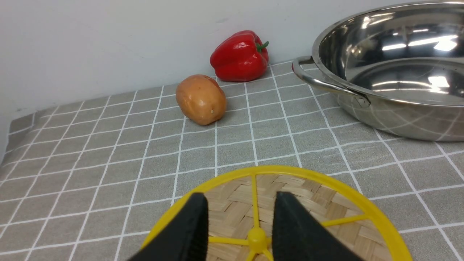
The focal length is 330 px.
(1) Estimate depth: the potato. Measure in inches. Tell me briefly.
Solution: 15.5 inches.
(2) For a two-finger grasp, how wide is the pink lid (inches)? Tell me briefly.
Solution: This image doesn't seem to have a pink lid in it.
